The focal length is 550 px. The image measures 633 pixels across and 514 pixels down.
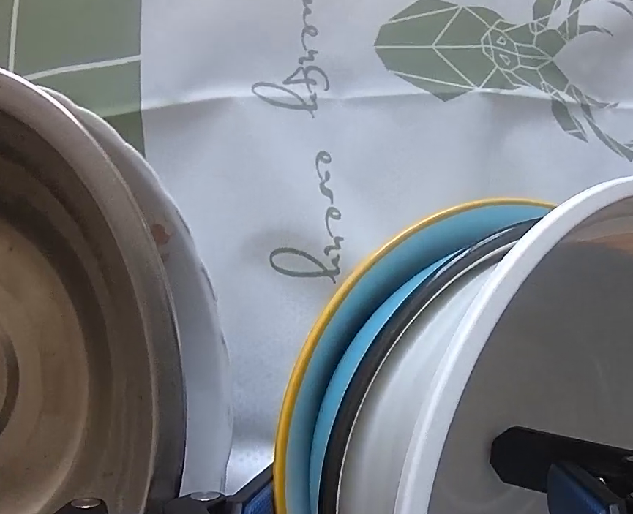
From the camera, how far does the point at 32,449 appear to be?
0.536 ft

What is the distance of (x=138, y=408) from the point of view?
15.5 cm

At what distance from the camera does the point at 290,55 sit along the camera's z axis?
199 millimetres

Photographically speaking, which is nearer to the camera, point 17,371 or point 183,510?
point 183,510

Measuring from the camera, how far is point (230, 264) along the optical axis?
188 millimetres

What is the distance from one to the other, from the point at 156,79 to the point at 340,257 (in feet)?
0.31

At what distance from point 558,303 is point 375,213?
0.08m

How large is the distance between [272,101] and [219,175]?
33 mm

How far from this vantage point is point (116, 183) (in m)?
0.13

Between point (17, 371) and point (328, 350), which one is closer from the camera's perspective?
point (328, 350)

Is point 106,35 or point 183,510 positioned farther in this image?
point 106,35

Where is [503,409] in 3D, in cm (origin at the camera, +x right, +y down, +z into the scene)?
(5.5, 4.5, 15.1)

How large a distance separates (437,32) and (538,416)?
0.16 metres

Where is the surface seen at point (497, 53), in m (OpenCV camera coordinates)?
(0.075, -0.092, 0.220)

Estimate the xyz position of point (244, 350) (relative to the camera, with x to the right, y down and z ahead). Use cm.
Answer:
(-2.5, 3.1, 18.6)

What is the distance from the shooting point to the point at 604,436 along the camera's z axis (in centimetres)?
15.3

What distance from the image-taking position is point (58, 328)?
0.557ft

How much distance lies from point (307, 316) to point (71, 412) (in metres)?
0.09

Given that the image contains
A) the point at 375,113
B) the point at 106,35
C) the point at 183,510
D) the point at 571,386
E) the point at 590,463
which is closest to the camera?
the point at 183,510

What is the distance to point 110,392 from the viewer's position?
168mm

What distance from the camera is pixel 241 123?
19.2 cm

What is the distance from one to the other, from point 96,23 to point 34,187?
65 millimetres

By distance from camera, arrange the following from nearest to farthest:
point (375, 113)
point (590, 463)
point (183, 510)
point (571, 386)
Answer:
point (183, 510) → point (590, 463) → point (571, 386) → point (375, 113)
